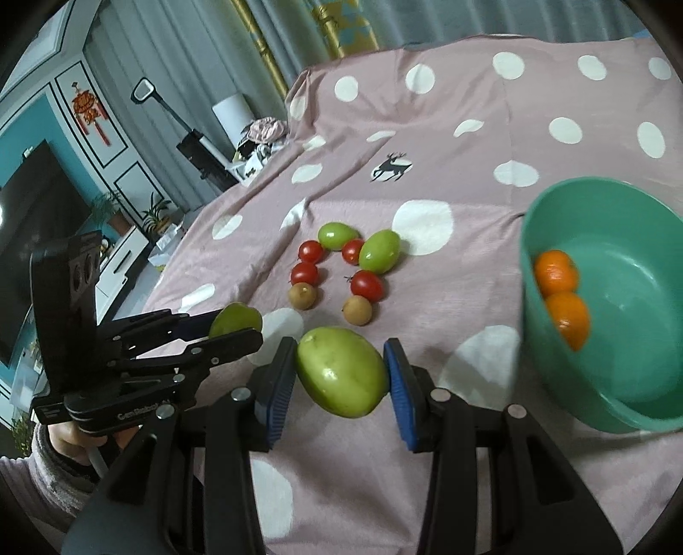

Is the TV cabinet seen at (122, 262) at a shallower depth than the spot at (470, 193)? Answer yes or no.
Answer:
No
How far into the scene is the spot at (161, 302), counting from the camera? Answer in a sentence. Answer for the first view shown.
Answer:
The camera depth at the spot at (161, 302) is 15.1 inches.
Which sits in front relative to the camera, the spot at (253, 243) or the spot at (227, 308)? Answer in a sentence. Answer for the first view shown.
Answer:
Comparing the spot at (253, 243) and the spot at (227, 308), the smaller distance from the camera belongs to the spot at (227, 308).
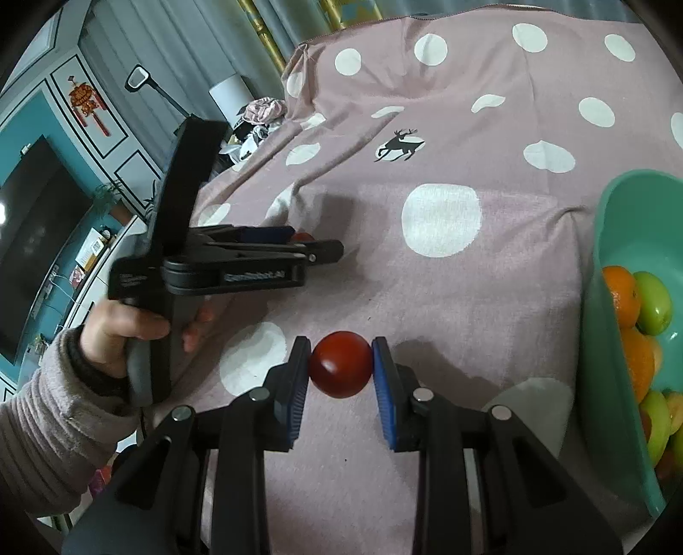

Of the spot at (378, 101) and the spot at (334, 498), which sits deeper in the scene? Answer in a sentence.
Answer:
Between the spot at (378, 101) and the spot at (334, 498), the more distant from the lens is the spot at (378, 101).
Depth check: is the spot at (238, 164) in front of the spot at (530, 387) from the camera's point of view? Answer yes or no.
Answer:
No
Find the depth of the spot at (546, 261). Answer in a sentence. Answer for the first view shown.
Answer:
The range from the camera to the spot at (546, 261) is 6.1 inches.
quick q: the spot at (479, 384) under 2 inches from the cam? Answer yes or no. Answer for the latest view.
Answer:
No
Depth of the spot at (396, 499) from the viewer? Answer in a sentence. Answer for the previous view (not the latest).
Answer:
Looking through the camera, the spot at (396, 499) is about 4.3 inches away.
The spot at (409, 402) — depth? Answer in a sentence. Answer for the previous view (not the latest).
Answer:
The spot at (409, 402) is at a depth of 2.9 inches.
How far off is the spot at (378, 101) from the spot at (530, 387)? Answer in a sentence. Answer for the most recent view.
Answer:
distance from the spot at (530, 387) to the spot at (378, 101) is roughly 22.1 inches
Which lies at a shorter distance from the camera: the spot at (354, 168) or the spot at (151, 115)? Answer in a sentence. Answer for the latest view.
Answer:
For the spot at (354, 168) versus the spot at (151, 115), closer to the camera is the spot at (354, 168).
